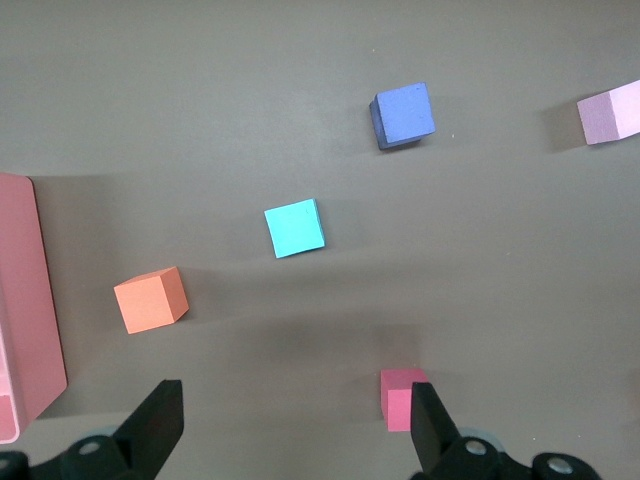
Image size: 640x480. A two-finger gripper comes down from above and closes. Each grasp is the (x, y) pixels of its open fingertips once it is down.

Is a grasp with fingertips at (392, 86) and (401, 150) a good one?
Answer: Yes

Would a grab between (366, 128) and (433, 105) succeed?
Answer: Yes

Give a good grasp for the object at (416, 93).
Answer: [[383, 87], [418, 149]]

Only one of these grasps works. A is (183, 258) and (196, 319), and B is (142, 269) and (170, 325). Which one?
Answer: B

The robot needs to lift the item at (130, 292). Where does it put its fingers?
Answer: [[148, 268], [163, 327]]

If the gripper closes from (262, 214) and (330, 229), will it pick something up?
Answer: Yes

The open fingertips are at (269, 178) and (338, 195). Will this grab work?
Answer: No

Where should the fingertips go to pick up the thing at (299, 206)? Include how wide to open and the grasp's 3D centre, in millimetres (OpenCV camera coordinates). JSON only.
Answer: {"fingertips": [[265, 234], [327, 218]], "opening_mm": 82, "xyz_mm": [-34, -23, 496]}

